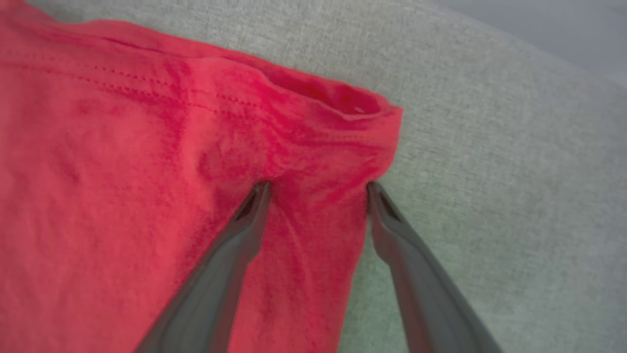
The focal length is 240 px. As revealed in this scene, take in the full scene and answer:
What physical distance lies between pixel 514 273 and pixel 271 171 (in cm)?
12.2

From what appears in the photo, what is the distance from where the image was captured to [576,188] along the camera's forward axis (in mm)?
114

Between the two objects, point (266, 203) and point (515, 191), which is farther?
point (515, 191)

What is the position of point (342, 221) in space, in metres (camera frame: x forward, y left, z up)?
(0.098, -0.012, -0.019)

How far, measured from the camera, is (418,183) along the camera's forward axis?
110mm

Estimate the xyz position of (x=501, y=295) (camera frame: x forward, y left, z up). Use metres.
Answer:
(0.110, -0.090, -0.058)

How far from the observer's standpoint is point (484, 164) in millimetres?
112

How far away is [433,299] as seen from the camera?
0.201 feet

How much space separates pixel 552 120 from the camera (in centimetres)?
11.4

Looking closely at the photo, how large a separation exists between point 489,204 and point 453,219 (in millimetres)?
20

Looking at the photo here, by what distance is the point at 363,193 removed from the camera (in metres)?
0.10

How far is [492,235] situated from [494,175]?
1.14 inches

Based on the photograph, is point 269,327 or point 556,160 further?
point 556,160

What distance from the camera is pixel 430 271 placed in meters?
0.07

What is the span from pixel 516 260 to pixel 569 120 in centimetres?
7.6

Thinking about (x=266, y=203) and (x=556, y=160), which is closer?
(x=266, y=203)

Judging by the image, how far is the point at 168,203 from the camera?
0.09 metres

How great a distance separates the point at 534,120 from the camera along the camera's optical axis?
0.369ft

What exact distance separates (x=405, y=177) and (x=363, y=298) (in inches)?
2.23

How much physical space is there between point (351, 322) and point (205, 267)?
7.0 cm

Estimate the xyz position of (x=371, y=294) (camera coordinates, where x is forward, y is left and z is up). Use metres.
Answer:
(0.104, -0.025, -0.053)
